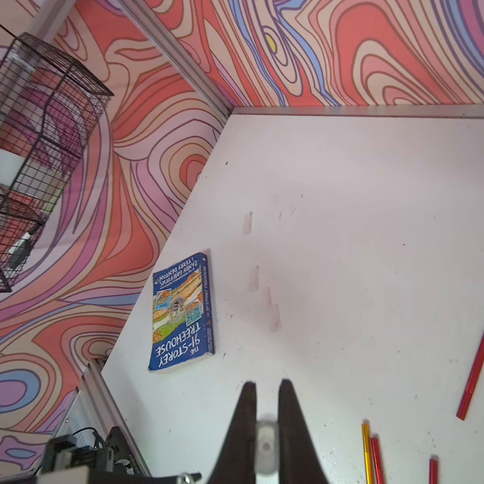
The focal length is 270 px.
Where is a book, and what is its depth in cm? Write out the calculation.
Position in the image: (183, 330)
Endpoints: (174, 264), (182, 364)
Span in the image = √((182 - 174)² + (364 - 264)²) = 100 px
True span ≈ 19.7 cm
Depth = focal length · true span / span in the image = 270 · 19.7 / 100 = 53.2 cm
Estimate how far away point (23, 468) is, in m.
0.662
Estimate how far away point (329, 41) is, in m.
0.447
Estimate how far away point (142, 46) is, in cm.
61.4
